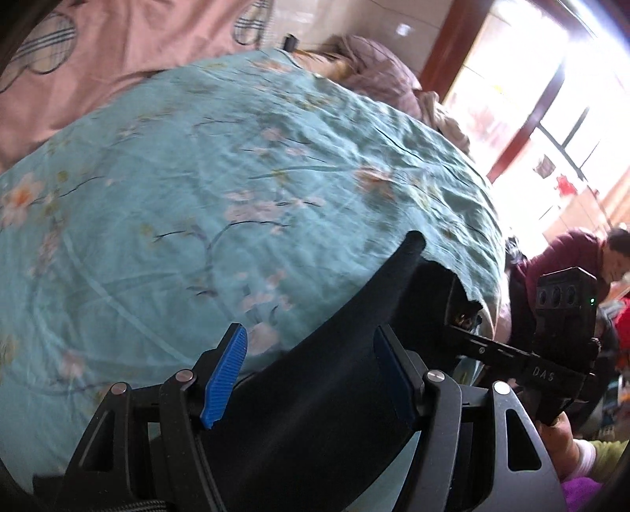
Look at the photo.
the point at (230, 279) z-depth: 181mm
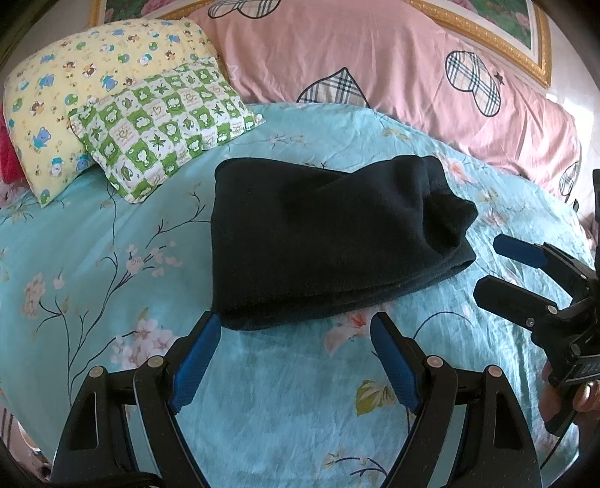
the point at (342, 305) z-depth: 162mm
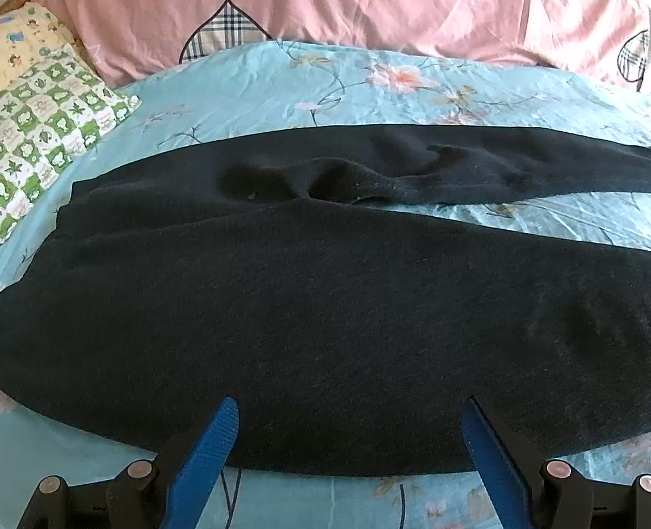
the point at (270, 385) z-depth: 153mm
